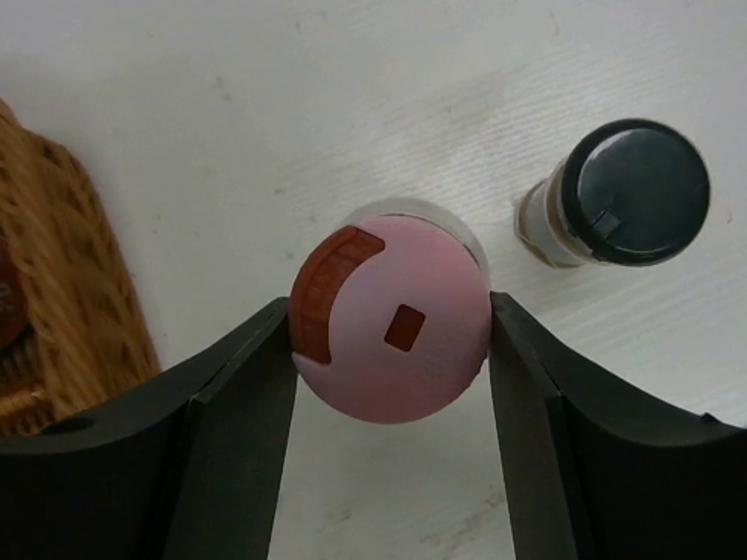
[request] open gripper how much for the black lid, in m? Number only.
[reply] 0.040
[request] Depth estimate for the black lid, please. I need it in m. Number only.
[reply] 0.165
